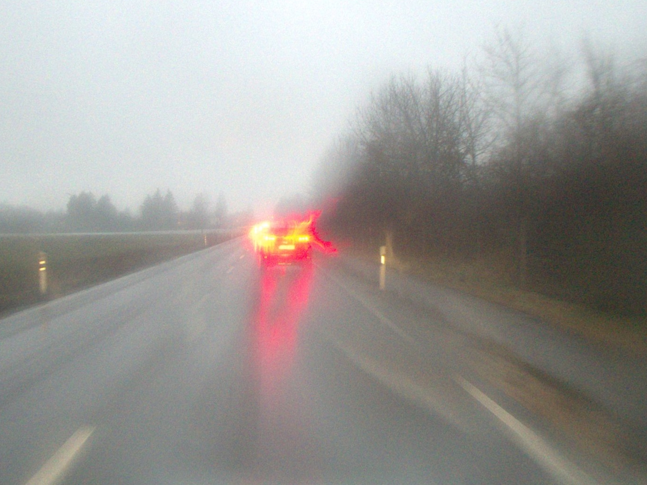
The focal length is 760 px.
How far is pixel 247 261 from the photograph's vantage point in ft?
79.7

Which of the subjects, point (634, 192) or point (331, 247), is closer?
point (634, 192)

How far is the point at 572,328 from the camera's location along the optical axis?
45.2 feet

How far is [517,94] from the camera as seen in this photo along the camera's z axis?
110 ft

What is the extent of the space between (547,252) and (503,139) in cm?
494

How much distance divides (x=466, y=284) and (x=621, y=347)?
10.3 meters

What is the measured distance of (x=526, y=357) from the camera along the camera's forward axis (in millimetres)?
9826

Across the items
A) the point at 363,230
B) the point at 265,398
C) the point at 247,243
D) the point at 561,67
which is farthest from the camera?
the point at 561,67

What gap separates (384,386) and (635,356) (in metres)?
4.71

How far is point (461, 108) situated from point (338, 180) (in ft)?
49.6

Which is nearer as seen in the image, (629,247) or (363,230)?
(629,247)

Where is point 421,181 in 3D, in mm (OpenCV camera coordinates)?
(6020, -3564, 47004)

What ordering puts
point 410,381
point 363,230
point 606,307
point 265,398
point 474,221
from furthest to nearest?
point 474,221
point 363,230
point 606,307
point 410,381
point 265,398

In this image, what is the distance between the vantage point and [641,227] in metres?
16.6

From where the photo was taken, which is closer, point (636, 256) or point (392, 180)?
point (636, 256)

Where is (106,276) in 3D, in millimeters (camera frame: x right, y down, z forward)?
(-7702, 1133, 26598)

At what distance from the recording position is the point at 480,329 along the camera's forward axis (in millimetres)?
12031

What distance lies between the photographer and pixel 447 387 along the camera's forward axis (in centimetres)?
750

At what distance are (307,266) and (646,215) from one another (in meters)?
11.5

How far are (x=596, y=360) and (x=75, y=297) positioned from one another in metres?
12.6

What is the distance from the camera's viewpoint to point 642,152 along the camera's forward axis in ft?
53.9

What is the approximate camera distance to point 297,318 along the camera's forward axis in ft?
80.2

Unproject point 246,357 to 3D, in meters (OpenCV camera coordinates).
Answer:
(-0.92, 1.30, 9.03)
